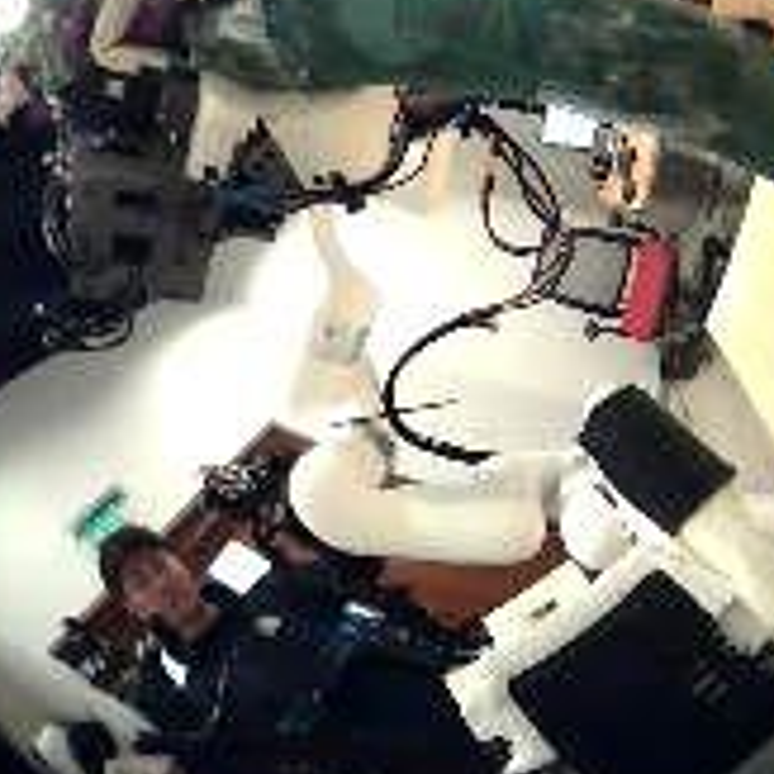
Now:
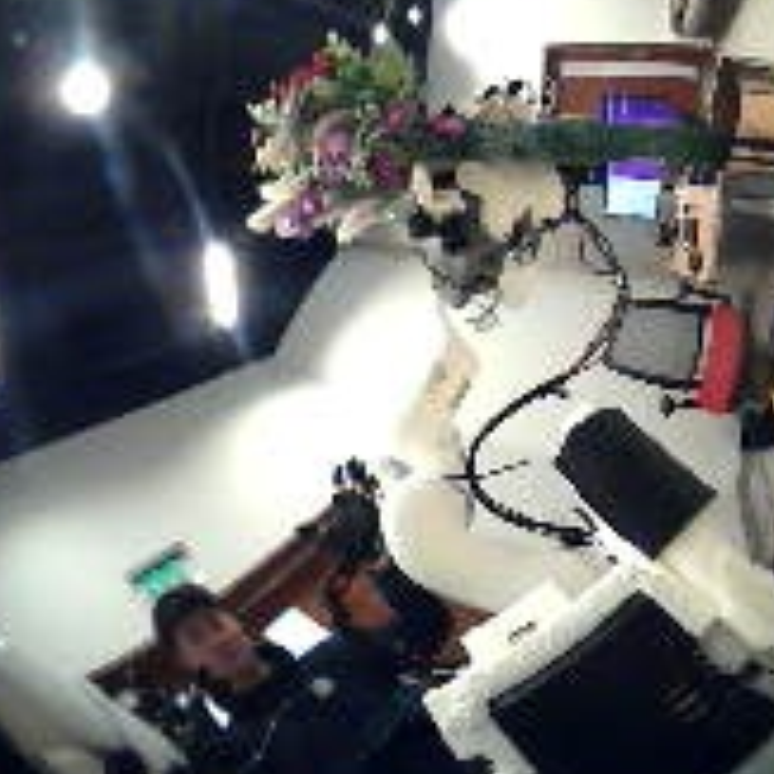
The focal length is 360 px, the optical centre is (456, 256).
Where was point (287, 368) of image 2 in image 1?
[212, 295]
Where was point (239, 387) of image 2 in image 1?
[165, 316]
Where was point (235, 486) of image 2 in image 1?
[166, 421]
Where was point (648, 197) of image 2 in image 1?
[587, 129]
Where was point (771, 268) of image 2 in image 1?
[700, 208]
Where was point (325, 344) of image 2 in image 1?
[248, 269]
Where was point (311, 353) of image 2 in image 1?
[235, 280]
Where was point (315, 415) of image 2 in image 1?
[244, 340]
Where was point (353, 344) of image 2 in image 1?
[281, 267]
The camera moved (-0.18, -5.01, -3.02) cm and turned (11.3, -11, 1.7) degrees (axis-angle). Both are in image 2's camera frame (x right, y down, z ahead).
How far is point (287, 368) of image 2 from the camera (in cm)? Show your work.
In image 1: (212, 295)
Lens distortion: too large to triangulate
Depth ≈ 259.4 cm
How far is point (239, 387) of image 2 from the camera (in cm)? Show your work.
In image 1: (165, 316)
Lens distortion: too large to triangulate
Depth ≈ 233.3 cm
